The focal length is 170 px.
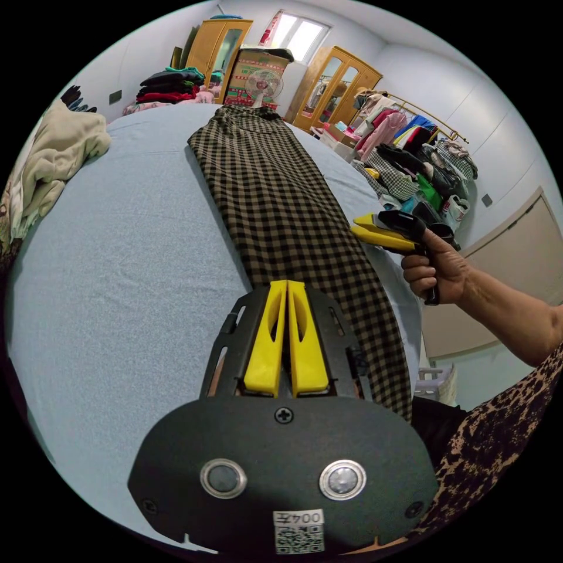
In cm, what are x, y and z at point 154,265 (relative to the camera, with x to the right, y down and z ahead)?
(-16.5, -2.8, 17.1)

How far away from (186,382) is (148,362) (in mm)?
49

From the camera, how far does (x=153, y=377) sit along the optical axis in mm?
128

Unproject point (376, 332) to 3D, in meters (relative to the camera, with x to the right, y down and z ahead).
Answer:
(0.150, 0.072, 0.240)

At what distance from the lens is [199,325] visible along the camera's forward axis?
6.64 inches

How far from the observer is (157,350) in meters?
0.140

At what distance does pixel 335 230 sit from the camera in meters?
0.277

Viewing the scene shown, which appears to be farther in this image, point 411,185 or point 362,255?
point 411,185

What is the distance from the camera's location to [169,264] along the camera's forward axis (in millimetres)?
179

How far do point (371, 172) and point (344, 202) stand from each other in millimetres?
1349

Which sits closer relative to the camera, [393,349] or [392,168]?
[393,349]

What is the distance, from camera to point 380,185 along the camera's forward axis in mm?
1180

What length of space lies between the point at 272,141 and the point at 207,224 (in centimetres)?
40.2

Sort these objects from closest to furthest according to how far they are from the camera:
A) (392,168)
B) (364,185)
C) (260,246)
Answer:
(260,246)
(364,185)
(392,168)

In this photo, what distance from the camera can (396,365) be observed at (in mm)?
222

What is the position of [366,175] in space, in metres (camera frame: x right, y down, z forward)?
(0.767, -1.042, 1.223)

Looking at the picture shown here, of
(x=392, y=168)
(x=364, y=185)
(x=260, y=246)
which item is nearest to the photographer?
(x=260, y=246)

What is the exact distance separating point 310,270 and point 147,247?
23.3 cm

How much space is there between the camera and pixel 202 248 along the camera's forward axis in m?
0.203

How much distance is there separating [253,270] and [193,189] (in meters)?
0.196

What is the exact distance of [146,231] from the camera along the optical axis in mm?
181

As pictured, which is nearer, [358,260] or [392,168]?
[358,260]
